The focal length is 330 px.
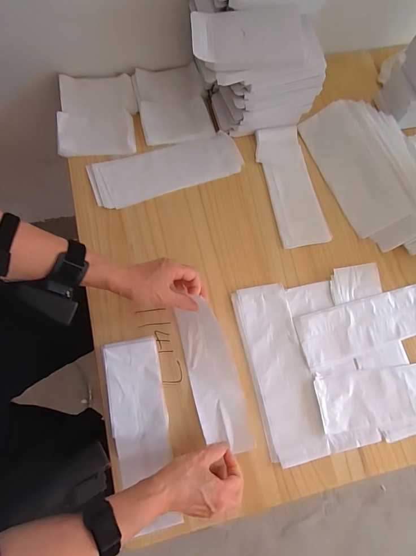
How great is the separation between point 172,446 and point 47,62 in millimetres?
671

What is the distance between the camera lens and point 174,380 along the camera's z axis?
493mm

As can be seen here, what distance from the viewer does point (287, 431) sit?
0.477 metres

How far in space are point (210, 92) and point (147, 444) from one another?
1.959 feet

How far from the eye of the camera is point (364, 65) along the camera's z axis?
0.653m

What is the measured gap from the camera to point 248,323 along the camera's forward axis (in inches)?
20.48

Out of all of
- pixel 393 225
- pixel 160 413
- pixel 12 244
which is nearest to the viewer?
pixel 12 244

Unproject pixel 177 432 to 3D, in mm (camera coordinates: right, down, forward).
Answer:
(-44, 226, 478)

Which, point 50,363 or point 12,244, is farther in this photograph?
point 50,363

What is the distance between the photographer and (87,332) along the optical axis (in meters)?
0.597

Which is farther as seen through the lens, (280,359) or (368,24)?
(368,24)

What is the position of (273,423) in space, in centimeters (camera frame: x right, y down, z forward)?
(9.7, 21.3, 48.0)

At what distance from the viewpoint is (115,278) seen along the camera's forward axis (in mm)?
408

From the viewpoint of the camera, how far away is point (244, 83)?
491 mm

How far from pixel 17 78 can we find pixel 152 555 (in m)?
1.135

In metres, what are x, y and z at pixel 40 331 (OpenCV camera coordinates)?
(-0.287, 0.092, 0.561)

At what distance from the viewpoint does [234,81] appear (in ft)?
1.549

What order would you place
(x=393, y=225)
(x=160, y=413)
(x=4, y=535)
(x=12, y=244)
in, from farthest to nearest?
1. (x=393, y=225)
2. (x=160, y=413)
3. (x=12, y=244)
4. (x=4, y=535)

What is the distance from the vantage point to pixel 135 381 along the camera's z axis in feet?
1.577

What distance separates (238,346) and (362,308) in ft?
0.697

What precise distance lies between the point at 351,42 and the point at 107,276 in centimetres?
65.7

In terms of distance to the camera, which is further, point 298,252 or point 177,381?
point 298,252

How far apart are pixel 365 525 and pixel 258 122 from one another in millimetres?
1054
